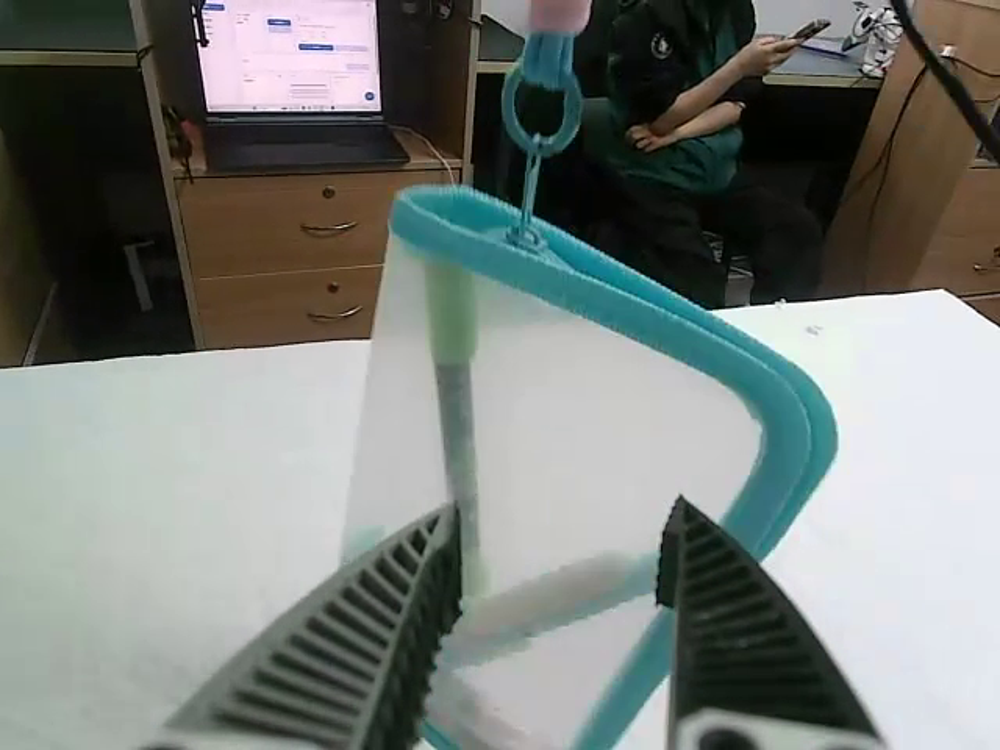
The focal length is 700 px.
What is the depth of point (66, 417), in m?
0.474
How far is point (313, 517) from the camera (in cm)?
41.7
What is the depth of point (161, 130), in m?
1.129
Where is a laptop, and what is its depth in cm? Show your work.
Location: (289, 66)
Edge pixels: (204, 89), (378, 77)
Size in the image = √((378 - 204)² + (89 - 77)²) = 174 px
True size ≈ 32.0 cm
Distance = focal length · true size / size in the image = 700 · 32.0 / 174 = 128.7 cm
